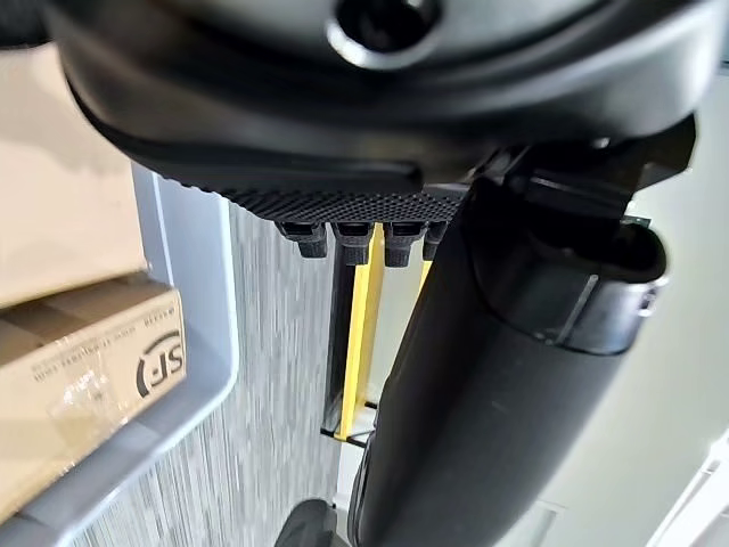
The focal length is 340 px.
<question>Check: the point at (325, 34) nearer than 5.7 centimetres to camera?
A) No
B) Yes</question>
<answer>B</answer>
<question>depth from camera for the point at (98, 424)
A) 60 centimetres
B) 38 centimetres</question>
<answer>B</answer>
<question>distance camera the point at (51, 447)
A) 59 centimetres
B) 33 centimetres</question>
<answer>B</answer>
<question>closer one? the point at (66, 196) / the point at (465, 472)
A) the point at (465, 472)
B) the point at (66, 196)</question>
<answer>A</answer>
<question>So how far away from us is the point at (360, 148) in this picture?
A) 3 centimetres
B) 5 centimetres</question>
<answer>B</answer>
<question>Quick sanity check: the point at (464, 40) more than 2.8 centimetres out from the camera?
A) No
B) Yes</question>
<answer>B</answer>
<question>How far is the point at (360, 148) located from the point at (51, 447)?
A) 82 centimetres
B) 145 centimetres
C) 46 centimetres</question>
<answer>C</answer>
